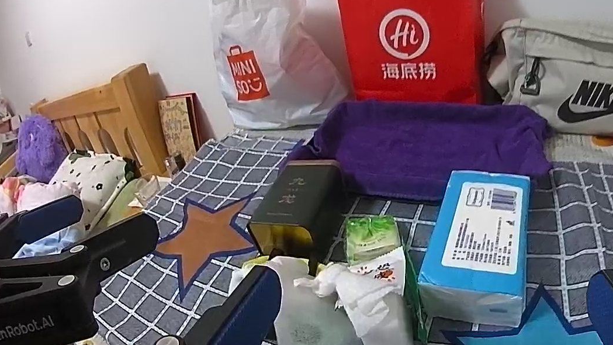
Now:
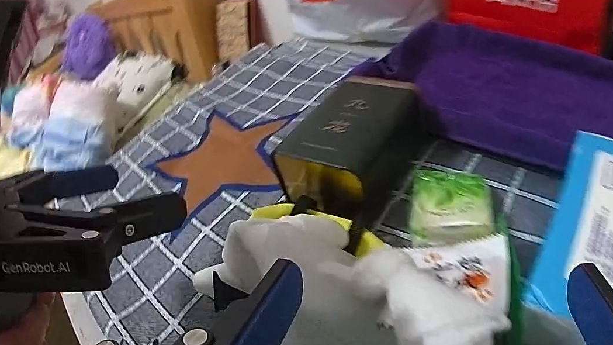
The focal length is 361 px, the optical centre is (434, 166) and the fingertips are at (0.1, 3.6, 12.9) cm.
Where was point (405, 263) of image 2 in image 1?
[344, 270]
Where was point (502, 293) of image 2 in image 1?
[401, 277]
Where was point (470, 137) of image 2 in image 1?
[382, 190]
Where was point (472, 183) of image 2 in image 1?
[384, 221]
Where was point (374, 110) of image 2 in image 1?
[311, 183]
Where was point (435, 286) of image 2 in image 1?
[362, 277]
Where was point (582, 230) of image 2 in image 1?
[452, 235]
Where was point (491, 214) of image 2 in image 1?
[398, 238]
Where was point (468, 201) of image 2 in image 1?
[382, 233]
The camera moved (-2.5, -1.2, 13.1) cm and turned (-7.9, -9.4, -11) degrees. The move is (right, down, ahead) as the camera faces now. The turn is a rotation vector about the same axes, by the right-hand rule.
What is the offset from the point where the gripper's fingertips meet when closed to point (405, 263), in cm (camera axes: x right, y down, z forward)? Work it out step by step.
In image 1: (344, 270)
Lens distortion: too large to triangulate
Depth ≈ 16.6 cm
Right of the camera ≈ -1.4 cm
Down from the camera ≈ 4.6 cm
Offset = (right, down, depth) - fingertips = (-1.4, 4.6, 16.6) - (0.1, 3.6, 12.9) = (-1.5, 1.0, 3.7) cm
Would closing now pinch that exact spot? no
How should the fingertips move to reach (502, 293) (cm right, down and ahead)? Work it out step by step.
In image 1: (401, 277)
Lens distortion: small
Corrected for the turn = (401, 277) rotated by (7.9, 9.4, 11) degrees = (445, 222)
Disparity in y = 222 - 293 = -71 px
Pixels from centre = 222 - 166 = 56 px
Depth = (focal length * move down - pixels from centre * move ahead) / disparity = (361 * (-1.2) - 56 * 13.1) / (-71) = (-433.2 - 733.6) / (-71) = -1166.8 / (-71) = 16.4 cm
Right of the camera ≈ 3.3 cm
Down from the camera ≈ 6.1 cm
Offset = (right, down, depth) - fingertips = (3.3, 6.1, 16.4) - (0.1, 3.6, 12.9) = (3.2, 2.5, 3.5) cm
Would closing now pinch that exact spot? no
